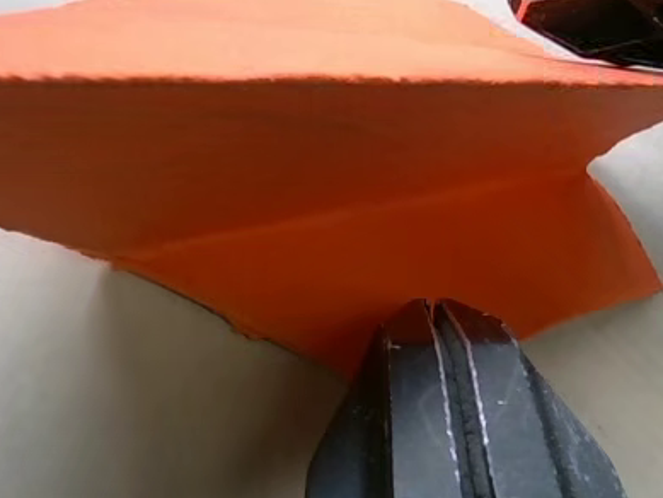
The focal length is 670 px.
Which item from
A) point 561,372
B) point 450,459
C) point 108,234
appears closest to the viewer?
point 450,459

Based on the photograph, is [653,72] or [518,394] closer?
[518,394]

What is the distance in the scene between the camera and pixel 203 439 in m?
0.088

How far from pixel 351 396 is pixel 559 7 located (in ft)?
0.261

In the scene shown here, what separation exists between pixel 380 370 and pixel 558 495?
0.023m

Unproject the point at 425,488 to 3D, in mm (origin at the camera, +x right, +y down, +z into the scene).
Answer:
(8, 22, 59)

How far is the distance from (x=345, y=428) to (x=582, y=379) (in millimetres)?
59

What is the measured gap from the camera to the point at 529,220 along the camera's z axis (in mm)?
119

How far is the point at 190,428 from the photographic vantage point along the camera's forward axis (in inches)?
3.47

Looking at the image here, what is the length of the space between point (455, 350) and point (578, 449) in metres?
0.018

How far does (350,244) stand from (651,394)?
61mm

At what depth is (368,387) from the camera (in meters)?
0.074

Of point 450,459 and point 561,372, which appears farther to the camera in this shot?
point 561,372

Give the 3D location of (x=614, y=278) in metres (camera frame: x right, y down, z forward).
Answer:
(0.053, 0.005, 0.122)

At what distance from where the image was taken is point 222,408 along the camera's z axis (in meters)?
0.091

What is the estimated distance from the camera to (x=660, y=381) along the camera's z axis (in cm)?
11.7

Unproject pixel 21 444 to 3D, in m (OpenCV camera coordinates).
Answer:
(-0.037, 0.023, 0.082)

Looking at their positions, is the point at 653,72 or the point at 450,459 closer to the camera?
the point at 450,459

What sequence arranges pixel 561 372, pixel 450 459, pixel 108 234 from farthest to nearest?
pixel 561 372 > pixel 108 234 > pixel 450 459

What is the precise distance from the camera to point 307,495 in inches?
2.45

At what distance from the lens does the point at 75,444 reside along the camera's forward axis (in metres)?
0.083

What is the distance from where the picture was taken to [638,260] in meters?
0.129
